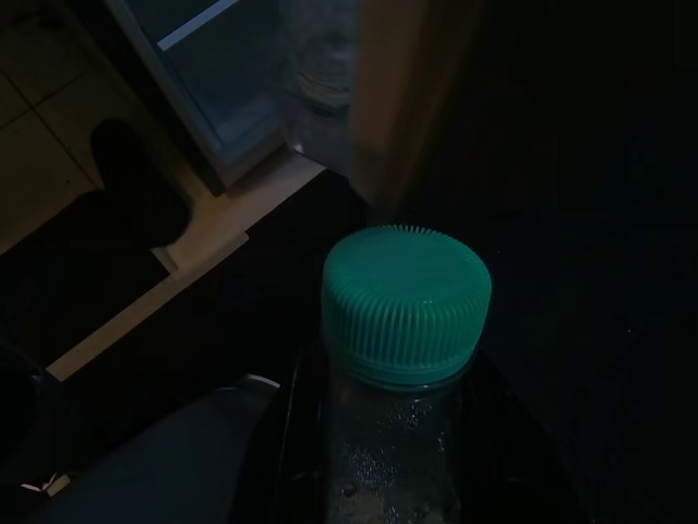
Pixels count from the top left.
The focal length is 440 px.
Question: Checking: how far is the green cap @ (406, 305) from the spot at (338, 269)?
A. 1.4 centimeters
B. 2.5 centimeters
Answer: A.

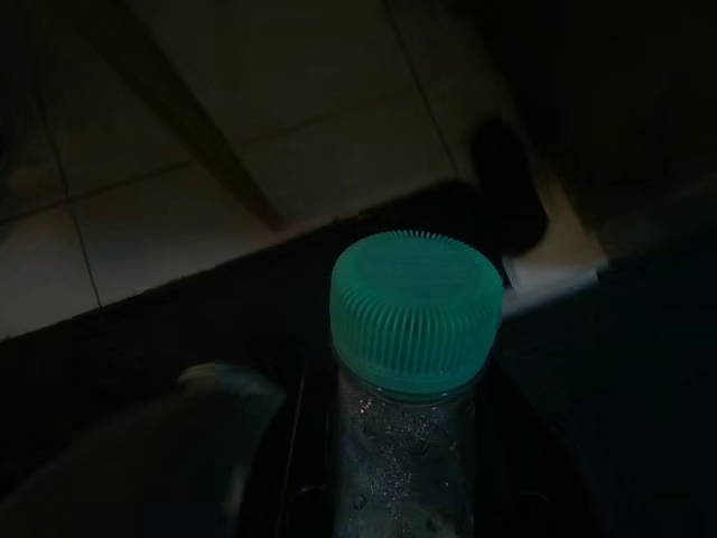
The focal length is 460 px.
Question: Checking: how far is the spot at (241, 247) from the bottle @ (415, 371)?
A. 122.8 centimeters
B. 61.0 centimeters
Answer: B.

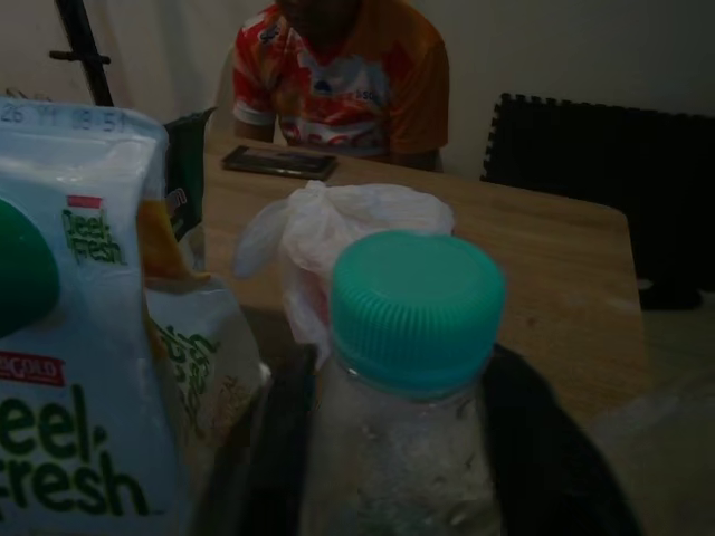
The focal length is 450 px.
Question: Checking: how far is the spot at (360, 269) from the teal cap @ (416, 307) in centimetres?
Answer: 1.2 centimeters

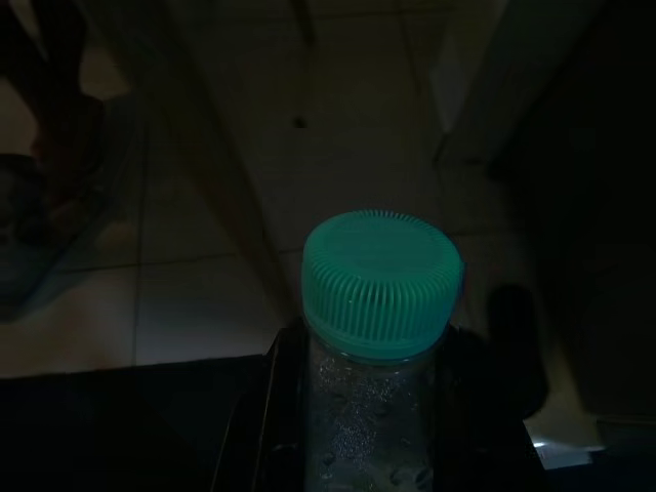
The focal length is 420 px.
Question: Checking: how far is the bottle @ (379, 308) from the spot at (412, 158)?
A. 45.2 centimeters
B. 78.7 centimeters
Answer: B.

